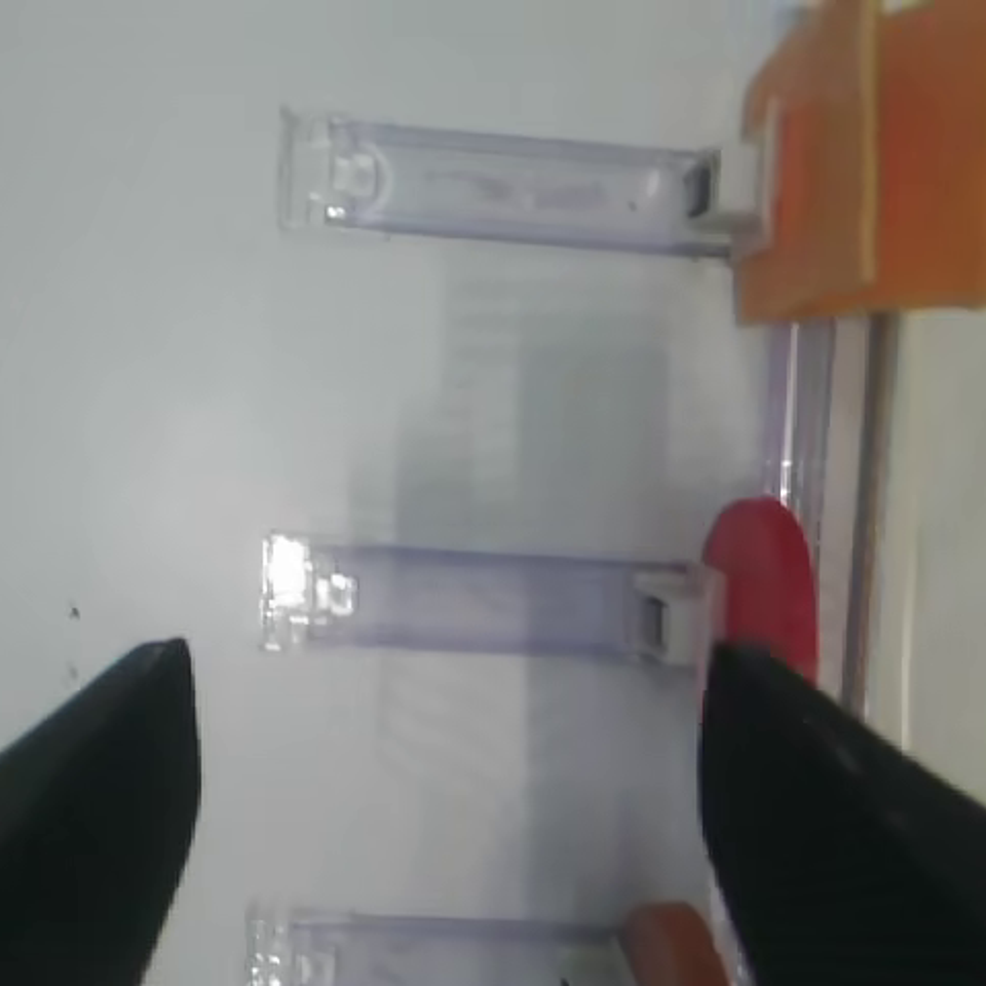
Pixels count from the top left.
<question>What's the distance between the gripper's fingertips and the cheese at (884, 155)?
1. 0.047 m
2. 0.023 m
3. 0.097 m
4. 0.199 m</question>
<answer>4. 0.199 m</answer>
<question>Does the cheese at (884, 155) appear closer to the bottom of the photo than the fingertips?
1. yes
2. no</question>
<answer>2. no</answer>
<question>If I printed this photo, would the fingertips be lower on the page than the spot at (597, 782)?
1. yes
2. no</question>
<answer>2. no</answer>
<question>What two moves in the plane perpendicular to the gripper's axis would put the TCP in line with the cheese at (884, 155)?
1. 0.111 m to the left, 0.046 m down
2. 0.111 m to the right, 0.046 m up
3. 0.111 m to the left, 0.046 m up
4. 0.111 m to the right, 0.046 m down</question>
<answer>2. 0.111 m to the right, 0.046 m up</answer>
